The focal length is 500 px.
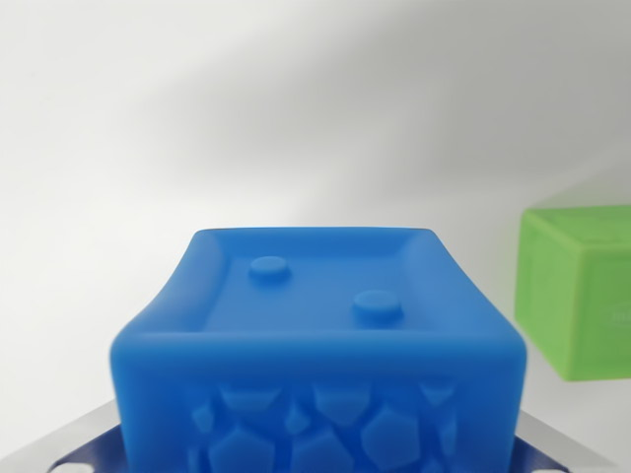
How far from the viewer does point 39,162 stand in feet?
0.718

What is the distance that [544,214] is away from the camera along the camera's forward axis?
0.217 meters

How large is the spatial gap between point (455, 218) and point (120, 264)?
0.155 meters

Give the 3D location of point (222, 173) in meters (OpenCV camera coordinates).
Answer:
(-0.045, -0.028, 0.220)

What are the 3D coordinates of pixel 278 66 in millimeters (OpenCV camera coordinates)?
(-19, -71, 206)

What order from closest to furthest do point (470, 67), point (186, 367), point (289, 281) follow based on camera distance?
point (186, 367) < point (289, 281) < point (470, 67)

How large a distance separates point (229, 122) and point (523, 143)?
12.6 cm

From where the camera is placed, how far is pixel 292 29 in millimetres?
202

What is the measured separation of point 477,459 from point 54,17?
0.219 metres

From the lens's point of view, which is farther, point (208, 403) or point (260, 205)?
point (260, 205)

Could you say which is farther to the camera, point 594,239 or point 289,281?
point 594,239

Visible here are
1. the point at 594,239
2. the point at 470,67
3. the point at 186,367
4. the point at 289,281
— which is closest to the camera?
the point at 186,367

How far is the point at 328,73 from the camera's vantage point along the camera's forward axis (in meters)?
0.207

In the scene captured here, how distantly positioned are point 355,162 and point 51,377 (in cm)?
18.5

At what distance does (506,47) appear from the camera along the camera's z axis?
0.667ft

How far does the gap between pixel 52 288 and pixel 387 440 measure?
215 millimetres

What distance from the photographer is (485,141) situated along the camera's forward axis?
214 millimetres

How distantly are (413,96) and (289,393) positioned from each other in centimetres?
16.8

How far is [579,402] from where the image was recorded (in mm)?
254

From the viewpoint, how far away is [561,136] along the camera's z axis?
21.3cm

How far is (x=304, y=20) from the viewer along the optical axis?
201mm

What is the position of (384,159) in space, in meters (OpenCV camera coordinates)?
(0.026, -0.034, 0.217)

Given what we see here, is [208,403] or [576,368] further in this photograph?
[576,368]
